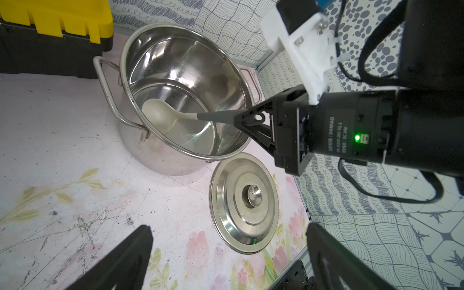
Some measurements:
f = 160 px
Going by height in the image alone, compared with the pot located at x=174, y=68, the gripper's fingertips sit lower.
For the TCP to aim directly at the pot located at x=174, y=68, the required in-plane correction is 0.136 m left and 0.057 m up.
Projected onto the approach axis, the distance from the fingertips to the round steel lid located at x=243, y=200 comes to 0.279 m.
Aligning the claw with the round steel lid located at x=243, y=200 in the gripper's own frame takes 0.044 m right and 0.263 m down.
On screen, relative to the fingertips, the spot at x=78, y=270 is lower.
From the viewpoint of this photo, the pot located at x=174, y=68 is 0.412 m away.
